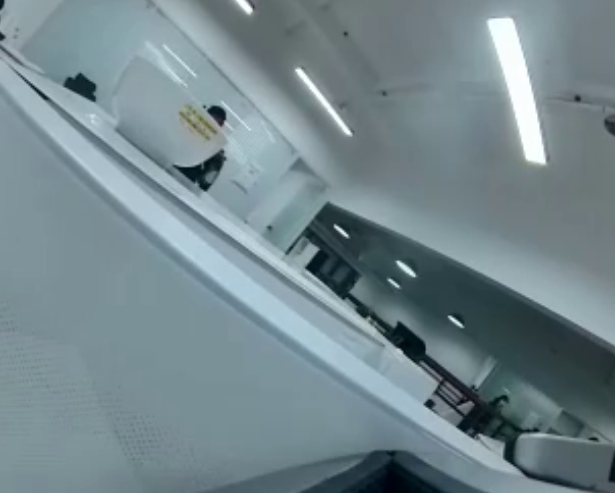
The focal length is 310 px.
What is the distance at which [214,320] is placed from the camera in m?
0.10

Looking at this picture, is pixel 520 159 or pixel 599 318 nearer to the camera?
pixel 599 318

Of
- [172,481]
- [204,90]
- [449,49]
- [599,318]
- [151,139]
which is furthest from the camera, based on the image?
[204,90]

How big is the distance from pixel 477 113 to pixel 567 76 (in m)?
1.34

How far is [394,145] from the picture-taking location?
5.35 metres

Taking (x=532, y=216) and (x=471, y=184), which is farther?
(x=471, y=184)

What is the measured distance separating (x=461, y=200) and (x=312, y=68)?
3.31m

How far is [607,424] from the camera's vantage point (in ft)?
8.84

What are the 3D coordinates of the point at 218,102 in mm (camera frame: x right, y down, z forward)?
(-1437, -2251, 4869)

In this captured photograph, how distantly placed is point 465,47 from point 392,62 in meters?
1.28

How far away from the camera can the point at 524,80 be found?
164.4 centimetres

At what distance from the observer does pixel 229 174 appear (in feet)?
17.25

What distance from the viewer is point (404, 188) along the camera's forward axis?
4.84m

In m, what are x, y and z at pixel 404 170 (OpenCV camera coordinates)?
(1.566, -1.323, 4.997)

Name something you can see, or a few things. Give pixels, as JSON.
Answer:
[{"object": "door", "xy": [45, 381]}]

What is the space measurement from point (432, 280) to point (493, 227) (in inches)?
60.40

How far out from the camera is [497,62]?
2.64 meters

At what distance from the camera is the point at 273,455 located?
9.2cm
